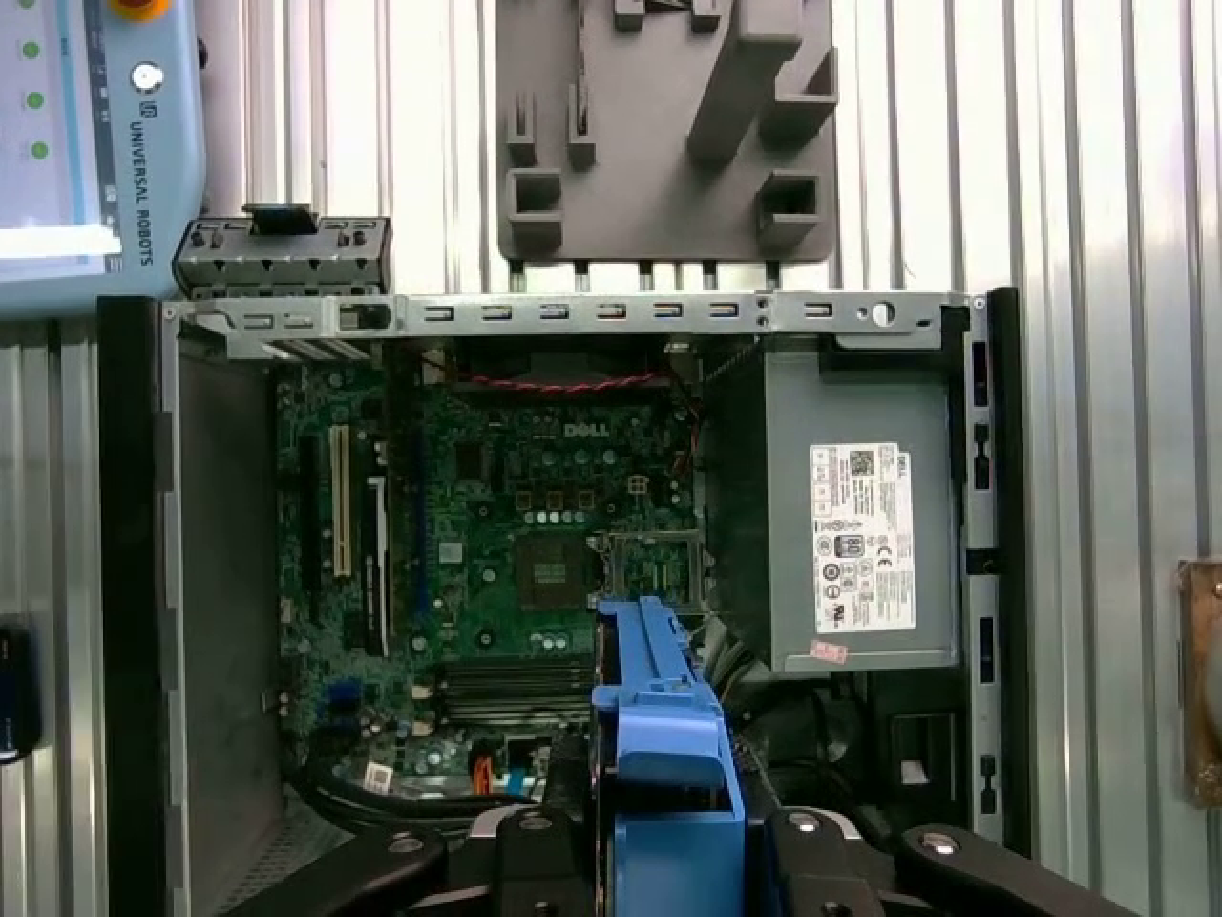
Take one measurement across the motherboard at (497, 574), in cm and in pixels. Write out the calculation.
True span ≈ 24.3 cm
Edges: (282, 577), (702, 572)
Span in pixels = √((702 − 282)² + (577 − 572)²) = 420 px
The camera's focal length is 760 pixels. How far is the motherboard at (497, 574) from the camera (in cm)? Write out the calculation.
Depth = focal length × true span / span in pixels = 760 × 24.3 / 420 = 44.0 cm
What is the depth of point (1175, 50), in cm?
48.4
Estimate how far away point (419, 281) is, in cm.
45.5
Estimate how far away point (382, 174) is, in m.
0.455
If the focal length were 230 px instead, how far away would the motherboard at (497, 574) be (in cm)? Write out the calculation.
Depth = focal length × true span / span in pixels = 230 × 24.3 / 420 = 13.3 cm
